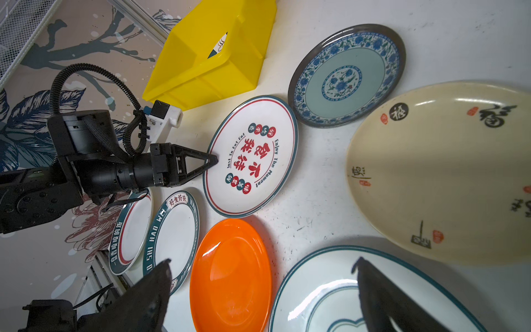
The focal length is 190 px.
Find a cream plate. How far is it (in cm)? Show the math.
Location: (446, 173)
Endpoints: (438, 83), (438, 261)
Apparent span = 261 - 83 = 178 px
Actual span ≈ 15.2 cm
Distance = focal length · actual span / apparent span = 190 · 15.2 / 178 = 16.2 cm
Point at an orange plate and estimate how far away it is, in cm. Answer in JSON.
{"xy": [230, 273], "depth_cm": 26.8}
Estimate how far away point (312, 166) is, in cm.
25.2
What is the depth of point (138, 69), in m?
0.665
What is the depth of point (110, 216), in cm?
62.1
